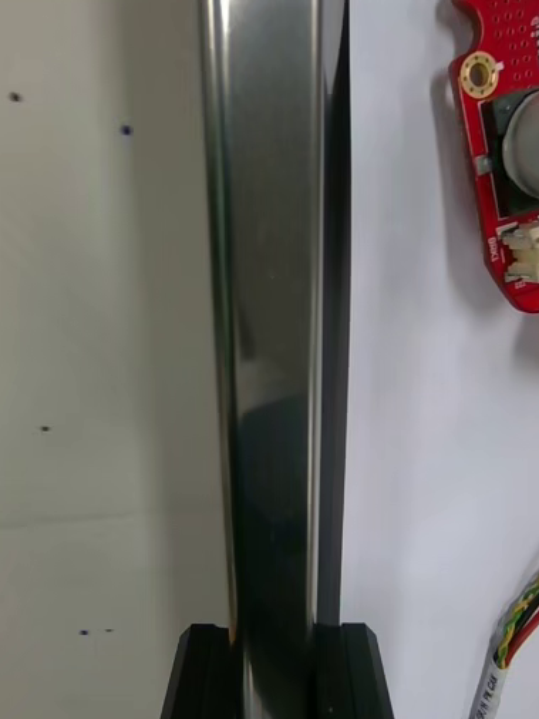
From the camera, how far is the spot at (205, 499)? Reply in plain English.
Looks like 13.4 centimeters.
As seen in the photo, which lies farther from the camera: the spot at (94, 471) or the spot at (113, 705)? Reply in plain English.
My answer is the spot at (113, 705).
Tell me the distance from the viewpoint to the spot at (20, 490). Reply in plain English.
The depth is 12.7 centimeters.
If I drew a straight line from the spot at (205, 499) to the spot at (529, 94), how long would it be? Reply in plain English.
Somewhere around 11.1 centimeters.
